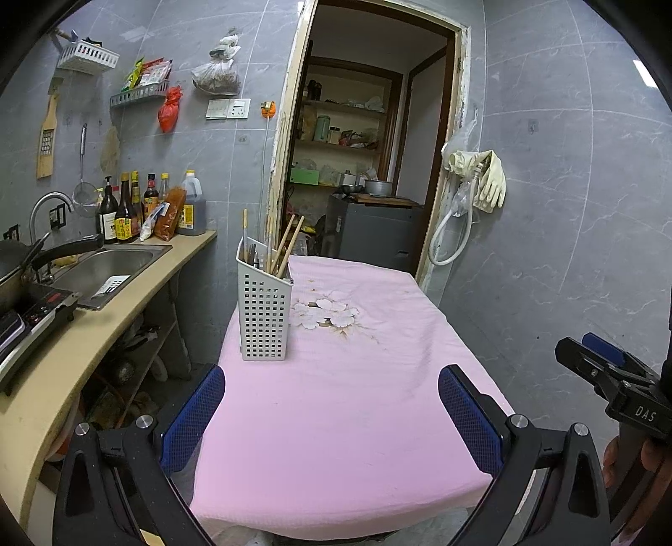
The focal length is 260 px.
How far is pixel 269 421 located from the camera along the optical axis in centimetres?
28.5

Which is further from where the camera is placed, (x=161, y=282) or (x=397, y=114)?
(x=397, y=114)

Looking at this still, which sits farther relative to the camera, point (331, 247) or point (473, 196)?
point (331, 247)

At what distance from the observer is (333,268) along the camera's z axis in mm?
738

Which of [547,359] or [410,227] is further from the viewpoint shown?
[410,227]

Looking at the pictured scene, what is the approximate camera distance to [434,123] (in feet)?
4.191

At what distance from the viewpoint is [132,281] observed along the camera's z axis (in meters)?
0.500

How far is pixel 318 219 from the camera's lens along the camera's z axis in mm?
1976

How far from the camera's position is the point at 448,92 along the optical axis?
824mm

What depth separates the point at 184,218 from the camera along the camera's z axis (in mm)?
819

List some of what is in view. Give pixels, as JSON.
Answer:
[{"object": "tiled wall", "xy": [567, 189]}]

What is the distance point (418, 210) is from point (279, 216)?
84.6cm

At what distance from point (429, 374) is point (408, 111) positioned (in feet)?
6.868

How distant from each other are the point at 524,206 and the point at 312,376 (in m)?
0.850

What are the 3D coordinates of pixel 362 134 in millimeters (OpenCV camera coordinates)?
(266, -1399, 1968)

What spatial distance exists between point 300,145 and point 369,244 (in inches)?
48.67

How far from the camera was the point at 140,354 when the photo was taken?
73.4cm

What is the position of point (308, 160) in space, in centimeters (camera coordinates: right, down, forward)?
(-20.6, -115.4, 203.3)
